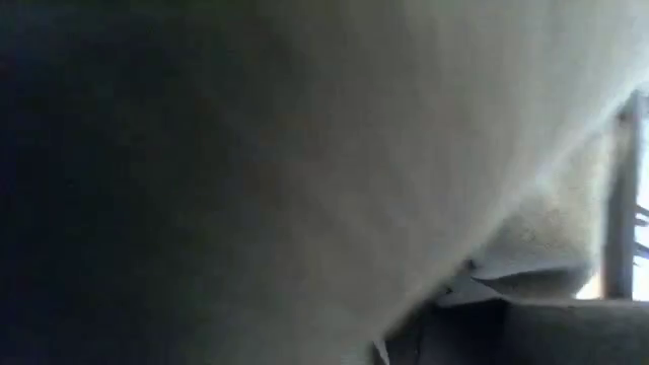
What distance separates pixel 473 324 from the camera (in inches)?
1.80

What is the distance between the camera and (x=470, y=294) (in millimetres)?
59

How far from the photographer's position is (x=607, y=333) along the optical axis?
0.115ft

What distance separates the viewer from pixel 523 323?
0.036m
